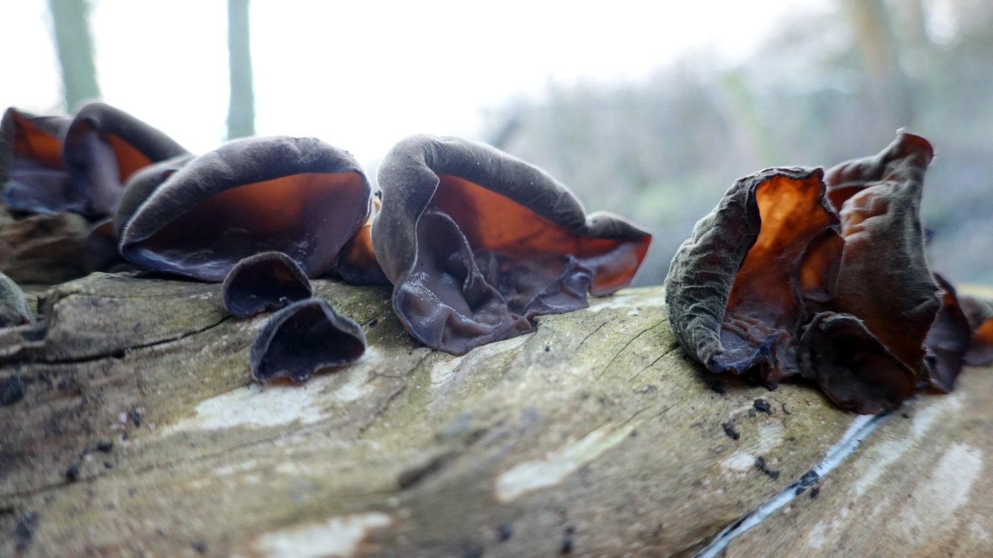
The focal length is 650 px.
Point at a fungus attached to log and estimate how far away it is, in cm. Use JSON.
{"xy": [818, 280], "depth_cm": 11.6}
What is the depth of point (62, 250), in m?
0.135
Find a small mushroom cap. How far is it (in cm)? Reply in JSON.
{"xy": [489, 242], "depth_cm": 13.3}
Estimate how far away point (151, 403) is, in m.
0.096
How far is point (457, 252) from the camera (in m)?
0.124
